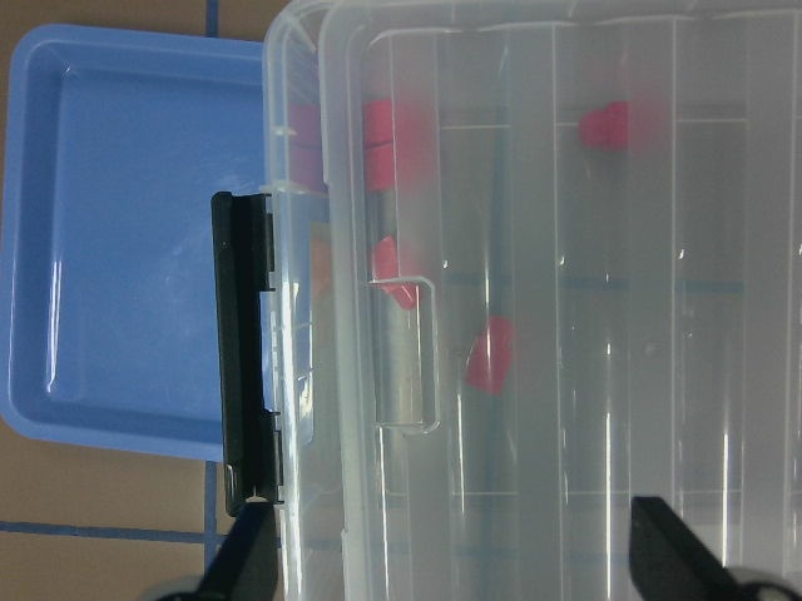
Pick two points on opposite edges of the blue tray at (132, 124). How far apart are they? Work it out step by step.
True size ≈ 33.5 cm
Edges: (110, 447), (145, 33)
Apparent size = √((145 - 110)² + (447 - 33)²) = 415 px
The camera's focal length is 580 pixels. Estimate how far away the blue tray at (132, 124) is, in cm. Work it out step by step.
Depth = focal length · true size / apparent size = 580 · 33.5 / 415 = 46.8 cm
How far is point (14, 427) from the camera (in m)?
0.475
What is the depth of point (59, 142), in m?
0.479
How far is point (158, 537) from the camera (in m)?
0.509
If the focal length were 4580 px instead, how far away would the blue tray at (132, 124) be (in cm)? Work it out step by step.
Depth = focal length · true size / apparent size = 4580 · 33.5 / 415 = 369.7 cm
